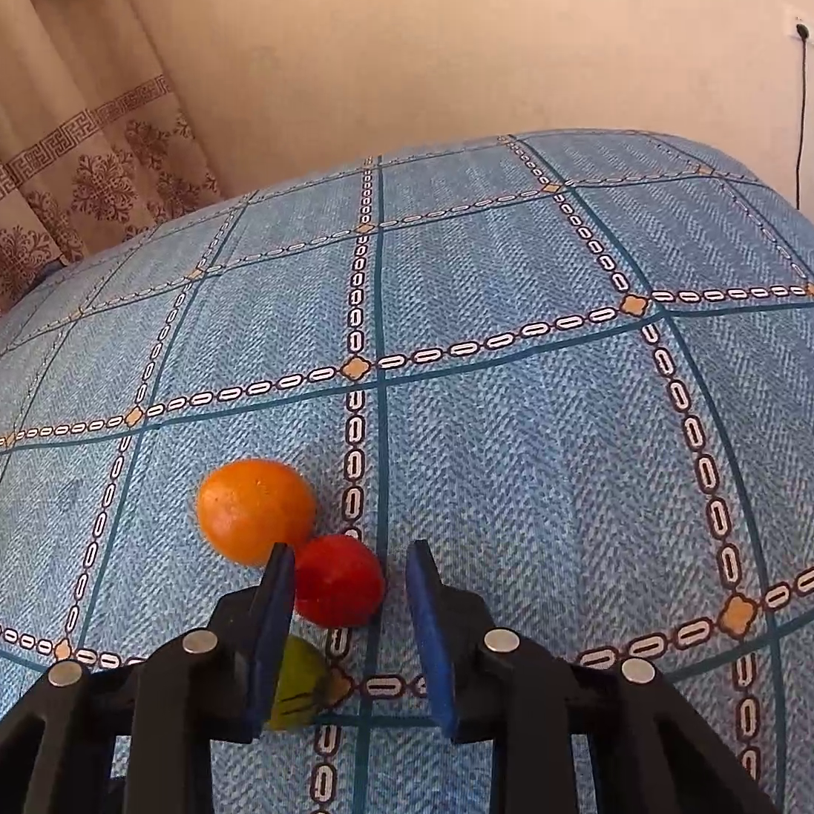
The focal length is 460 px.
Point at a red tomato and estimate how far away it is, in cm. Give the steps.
Location: (340, 579)
Edges: (339, 534), (339, 627)
Span in pixels = 627 - 534 = 93 px
Physical span: about 2.8 cm
Depth = focal length * physical span / span in pixels = 460 * 2.8 / 93 = 13.8 cm
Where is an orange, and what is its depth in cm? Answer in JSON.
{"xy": [253, 503], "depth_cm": 14.3}
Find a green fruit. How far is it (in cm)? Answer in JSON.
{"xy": [303, 680], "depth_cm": 11.3}
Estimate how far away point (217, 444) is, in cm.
20.2
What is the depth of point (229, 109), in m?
0.804
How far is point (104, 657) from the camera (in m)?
0.152
